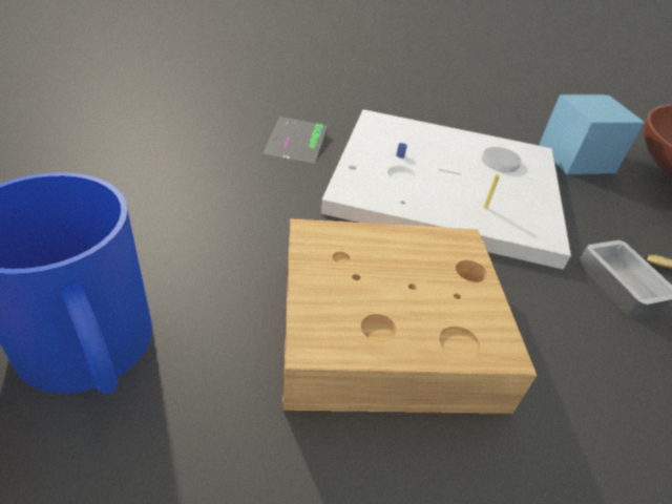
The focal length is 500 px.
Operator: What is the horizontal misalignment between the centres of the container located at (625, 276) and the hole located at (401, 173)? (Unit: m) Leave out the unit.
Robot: 0.216
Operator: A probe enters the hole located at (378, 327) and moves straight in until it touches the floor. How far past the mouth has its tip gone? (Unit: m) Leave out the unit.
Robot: 0.006
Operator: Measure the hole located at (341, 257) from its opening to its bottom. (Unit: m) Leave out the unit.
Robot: 0.004
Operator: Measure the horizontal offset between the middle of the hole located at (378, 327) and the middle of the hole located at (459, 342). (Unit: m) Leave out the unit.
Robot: 0.050
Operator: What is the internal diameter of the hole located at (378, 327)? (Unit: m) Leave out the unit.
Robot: 0.022
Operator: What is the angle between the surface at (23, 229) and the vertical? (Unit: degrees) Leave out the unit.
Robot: 0
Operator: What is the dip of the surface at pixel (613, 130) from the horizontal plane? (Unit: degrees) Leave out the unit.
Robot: 90
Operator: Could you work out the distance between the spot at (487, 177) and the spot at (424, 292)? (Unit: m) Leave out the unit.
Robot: 0.216
